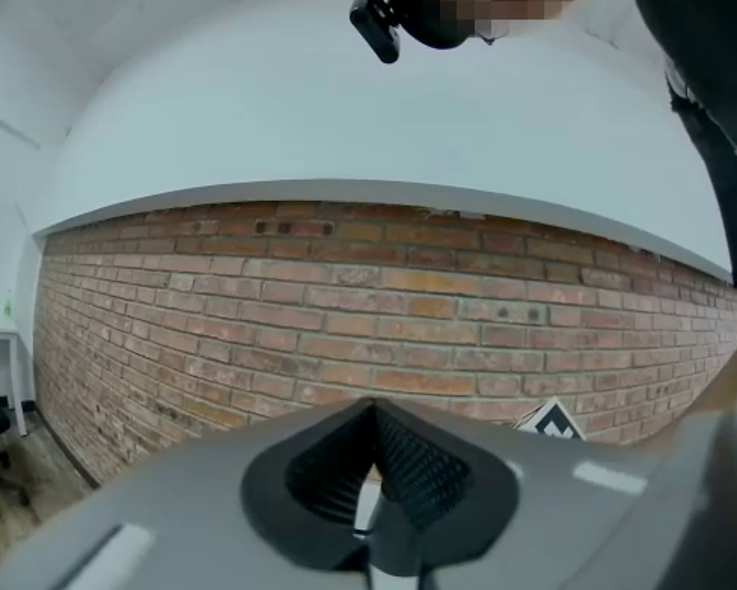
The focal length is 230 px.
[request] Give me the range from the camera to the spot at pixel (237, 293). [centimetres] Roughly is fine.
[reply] 56
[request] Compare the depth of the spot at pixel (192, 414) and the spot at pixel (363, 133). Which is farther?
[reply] spot at pixel (192, 414)
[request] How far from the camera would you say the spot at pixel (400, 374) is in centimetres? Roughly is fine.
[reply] 49
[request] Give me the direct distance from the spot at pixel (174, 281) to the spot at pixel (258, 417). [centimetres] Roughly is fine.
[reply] 48
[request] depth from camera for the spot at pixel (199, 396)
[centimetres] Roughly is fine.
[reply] 53
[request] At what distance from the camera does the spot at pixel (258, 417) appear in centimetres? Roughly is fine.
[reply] 51
